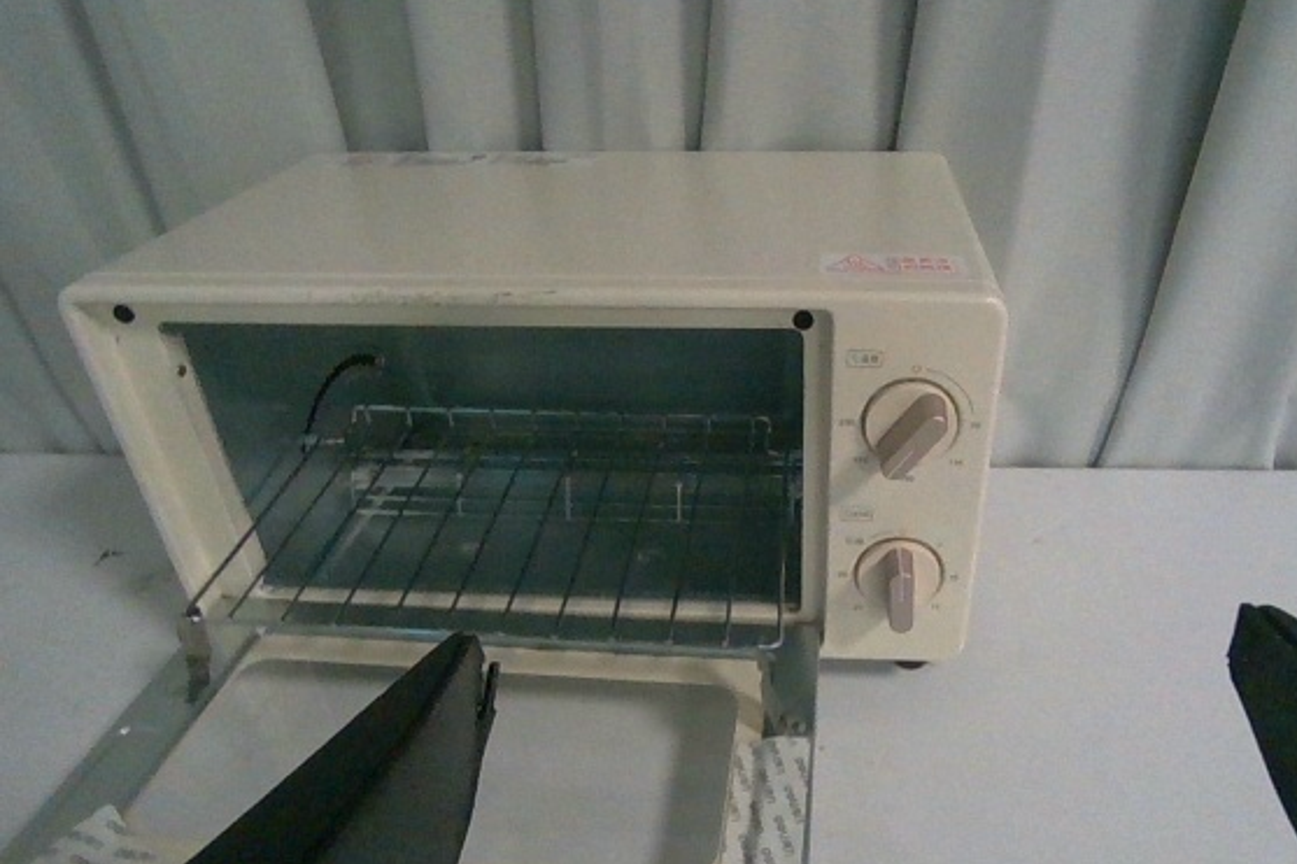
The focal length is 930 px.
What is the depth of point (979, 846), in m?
0.371
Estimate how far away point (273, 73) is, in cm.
48.2
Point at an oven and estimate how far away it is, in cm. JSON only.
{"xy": [639, 420], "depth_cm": 55.0}
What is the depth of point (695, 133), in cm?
50.1
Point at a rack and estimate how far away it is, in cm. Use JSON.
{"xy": [639, 527], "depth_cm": 48.0}
